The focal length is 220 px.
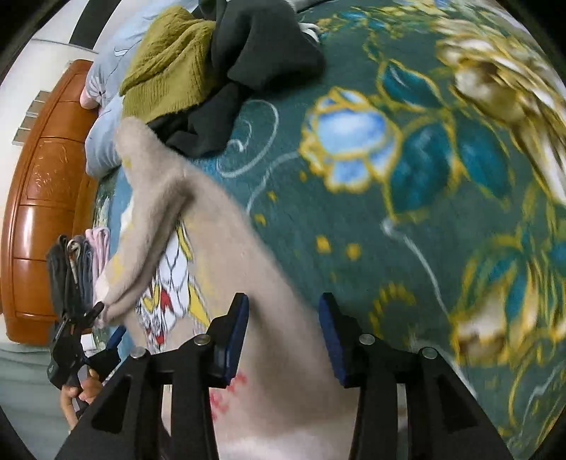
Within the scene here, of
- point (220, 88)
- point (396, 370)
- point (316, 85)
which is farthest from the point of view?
point (220, 88)

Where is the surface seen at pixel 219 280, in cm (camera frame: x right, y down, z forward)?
(-5.0, 3.0, 16.6)

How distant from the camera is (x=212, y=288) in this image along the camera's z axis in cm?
16.9

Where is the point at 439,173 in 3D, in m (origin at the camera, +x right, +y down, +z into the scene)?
(0.087, -0.038, 0.092)

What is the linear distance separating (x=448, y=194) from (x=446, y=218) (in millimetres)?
13

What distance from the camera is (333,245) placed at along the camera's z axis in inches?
5.02

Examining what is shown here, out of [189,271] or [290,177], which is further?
[189,271]

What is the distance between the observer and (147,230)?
0.639 ft

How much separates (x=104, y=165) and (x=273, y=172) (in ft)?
2.400

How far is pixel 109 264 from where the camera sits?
11.11 inches

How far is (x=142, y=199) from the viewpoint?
7.20 inches

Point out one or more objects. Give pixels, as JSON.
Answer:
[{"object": "carved orange-brown wooden headboard", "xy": [39, 198]}]

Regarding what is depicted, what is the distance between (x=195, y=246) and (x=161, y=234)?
5.7 cm

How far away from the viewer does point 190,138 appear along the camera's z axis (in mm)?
222

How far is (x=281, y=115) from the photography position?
0.539ft

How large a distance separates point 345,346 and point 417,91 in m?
0.159

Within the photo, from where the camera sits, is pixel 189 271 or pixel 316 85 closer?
pixel 316 85

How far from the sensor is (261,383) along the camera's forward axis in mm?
128
